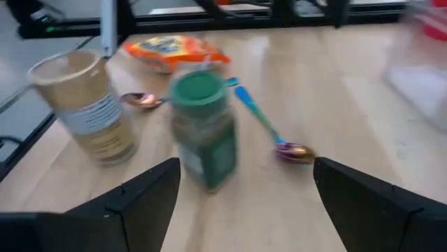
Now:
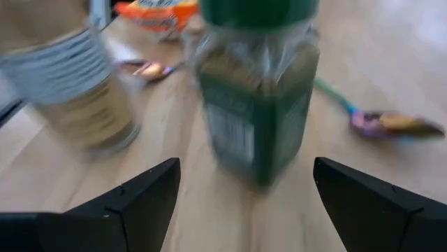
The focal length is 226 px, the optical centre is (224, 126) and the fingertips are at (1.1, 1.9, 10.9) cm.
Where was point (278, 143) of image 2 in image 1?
[214, 165]
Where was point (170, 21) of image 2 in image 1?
[163, 63]
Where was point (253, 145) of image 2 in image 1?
[201, 166]
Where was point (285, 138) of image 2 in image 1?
[221, 162]
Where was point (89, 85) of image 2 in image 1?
[108, 122]
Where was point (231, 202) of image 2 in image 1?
[193, 196]
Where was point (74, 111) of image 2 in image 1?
[96, 138]
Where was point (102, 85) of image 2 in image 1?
[115, 122]
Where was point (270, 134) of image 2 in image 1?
[209, 161]
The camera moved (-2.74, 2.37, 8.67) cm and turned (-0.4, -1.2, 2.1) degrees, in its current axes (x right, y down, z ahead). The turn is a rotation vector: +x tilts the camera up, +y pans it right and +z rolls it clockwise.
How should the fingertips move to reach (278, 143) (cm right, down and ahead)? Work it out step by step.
In image 1: (214, 165)
Lens distortion: small
With the camera's turn undone = (214, 165) rotated by (0.4, 1.2, -2.1) degrees = (220, 164)
Parallax in x = 220 - 278 = -58 px
Pixels from centre = 220 - 224 = -4 px
Depth = (focal length * move right - pixels from centre * move ahead) / parallax = (226 * (-2.74) - (-4) * 8.67) / (-58) = (-619.24 - (-34.68)) / (-58) = -584.56 / (-58) = 10.1 cm
Right of the camera = (x - centre x) * depth / focal length = (278 - 224) * 10.1 / 226 = 2.4 cm
Down from the camera = (y - centre y) * depth / focal length = (143 - 126) * 10.1 / 226 = 0.8 cm
Offset = (right, down, depth) - fingertips = (2.4, 0.8, 10.1) - (1.1, 1.9, 10.9) = (1.3, -1.1, -0.8) cm
Between the fingers? maybe
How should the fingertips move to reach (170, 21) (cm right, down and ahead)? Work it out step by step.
In image 1: (163, 63)
Lens distortion: small
With the camera's turn undone = (163, 63) rotated by (0.4, 1.2, -2.1) degrees = (166, 64)
Parallax in y = 64 - 21 = 43 px
Pixels from centre = 64 - 126 = -62 px
Depth = (focal length * move down - pixels from centre * move ahead) / parallax = (226 * 2.37 - (-62) * 8.67) / 43 = (535.62 - (-537.54)) / 43 = 1073.16 / 43 = 25.0 cm
Right of the camera = (x - centre x) * depth / focal length = (170 - 224) * 25.0 / 226 = -6.0 cm
Down from the camera = (y - centre y) * depth / focal length = (21 - 126) * 25.0 / 226 = -11.6 cm
Offset = (right, down, depth) - fingertips = (-6.0, -11.6, 25.0) - (1.1, 1.9, 10.9) = (-7.1, -13.5, 14.1) cm
Between the fingers? no
